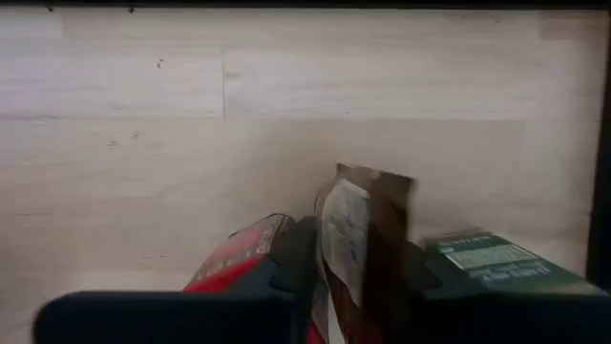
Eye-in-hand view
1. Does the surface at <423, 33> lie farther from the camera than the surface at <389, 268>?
Yes
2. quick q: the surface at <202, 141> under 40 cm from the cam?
Yes
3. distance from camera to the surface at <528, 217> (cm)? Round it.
19 cm
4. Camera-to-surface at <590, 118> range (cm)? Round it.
18 cm
